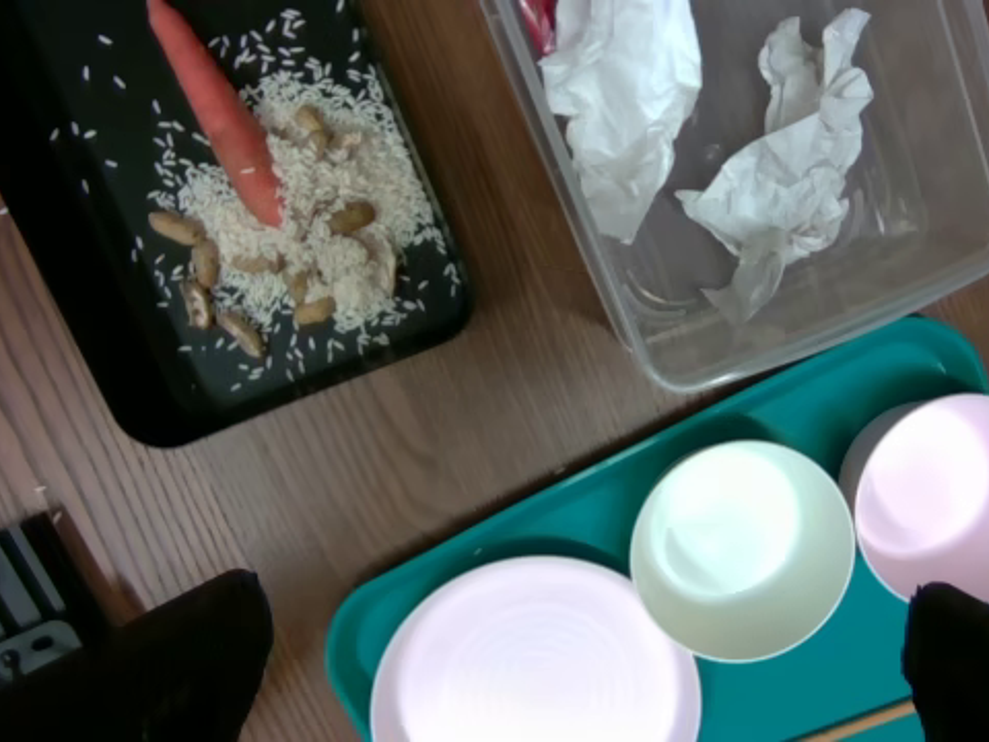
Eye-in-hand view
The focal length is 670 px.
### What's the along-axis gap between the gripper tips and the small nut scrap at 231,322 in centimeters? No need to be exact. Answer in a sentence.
The remaining forward travel before the fingers are even with the small nut scrap at 231,322 is 25 cm.

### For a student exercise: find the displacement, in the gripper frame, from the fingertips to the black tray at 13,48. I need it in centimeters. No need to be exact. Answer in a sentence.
Seen from the gripper's frame, the fingertips reach the black tray by moving 29 cm left, 7 cm up and 29 cm forward.

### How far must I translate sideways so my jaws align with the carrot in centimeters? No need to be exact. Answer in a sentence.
In the left-right direction, the carrot is displaced from the claw by 17 cm left.

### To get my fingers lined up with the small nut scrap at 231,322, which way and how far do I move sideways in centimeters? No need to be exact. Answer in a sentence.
Compared with the fingertips, the small nut scrap at 231,322 sits off to the side by 19 cm left.

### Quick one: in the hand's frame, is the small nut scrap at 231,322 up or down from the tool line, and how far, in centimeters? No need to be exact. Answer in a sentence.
For the arm to point straight at the small nut scrap at 231,322, its up/down shift in the gripper's frame is 6 cm down.

